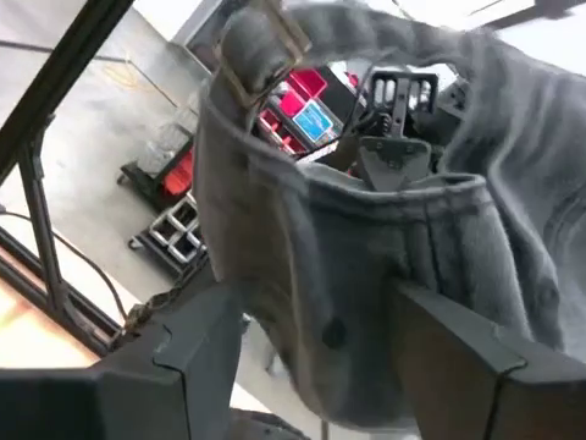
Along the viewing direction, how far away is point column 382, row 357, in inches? About 4.4 in.
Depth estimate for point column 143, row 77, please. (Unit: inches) 192.4 in or so.
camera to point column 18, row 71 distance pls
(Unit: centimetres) Looks like 286.8 cm.
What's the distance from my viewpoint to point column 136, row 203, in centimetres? Depth: 277.6 cm.
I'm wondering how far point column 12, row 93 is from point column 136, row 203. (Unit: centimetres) That's roughly 113.5 cm.
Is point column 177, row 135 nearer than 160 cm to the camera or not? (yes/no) no
